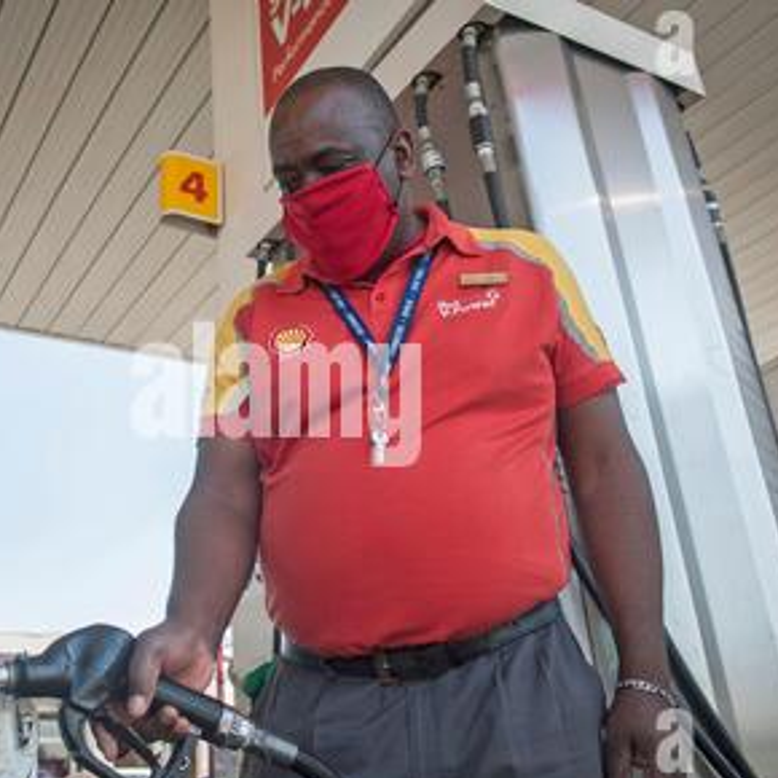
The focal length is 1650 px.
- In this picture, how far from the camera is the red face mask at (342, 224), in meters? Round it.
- About 2.23 m.
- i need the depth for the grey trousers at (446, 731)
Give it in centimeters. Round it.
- It's roughly 197 cm from the lens.
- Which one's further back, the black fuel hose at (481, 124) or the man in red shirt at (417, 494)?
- The farther one is the black fuel hose.
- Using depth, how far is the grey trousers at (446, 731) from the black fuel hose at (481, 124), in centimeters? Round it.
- 99 cm or so.
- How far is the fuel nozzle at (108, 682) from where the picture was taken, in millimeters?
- Depth: 1618 mm.
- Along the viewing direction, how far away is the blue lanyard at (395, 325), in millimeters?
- About 2139 mm from the camera.
